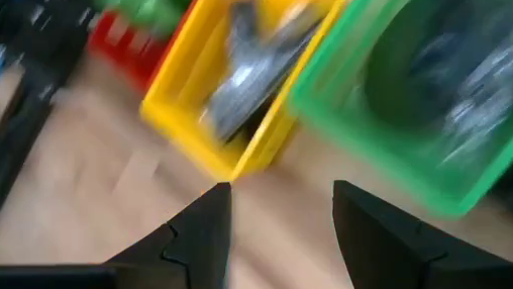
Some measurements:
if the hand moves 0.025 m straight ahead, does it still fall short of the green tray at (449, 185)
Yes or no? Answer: Yes.
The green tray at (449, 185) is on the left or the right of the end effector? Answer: My answer: right.
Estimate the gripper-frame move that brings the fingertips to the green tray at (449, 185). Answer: Go 0.085 m to the right, 0.024 m down and 0.048 m forward.
